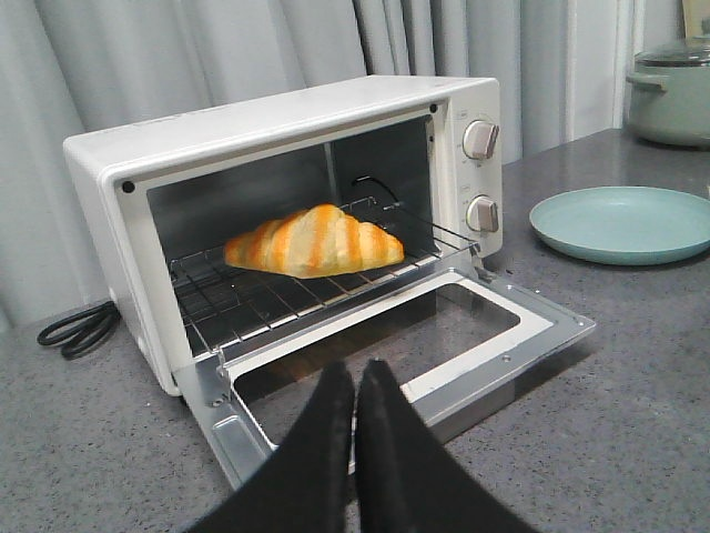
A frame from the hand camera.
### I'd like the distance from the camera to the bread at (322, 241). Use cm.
Approximately 43.3 centimetres.

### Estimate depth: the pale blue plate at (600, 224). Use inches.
Approximately 25.6 inches.

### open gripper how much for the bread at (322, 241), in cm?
Approximately 5.8 centimetres.

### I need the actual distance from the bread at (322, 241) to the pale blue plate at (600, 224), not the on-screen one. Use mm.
Approximately 384 millimetres.

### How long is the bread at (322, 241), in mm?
Approximately 140 millimetres.

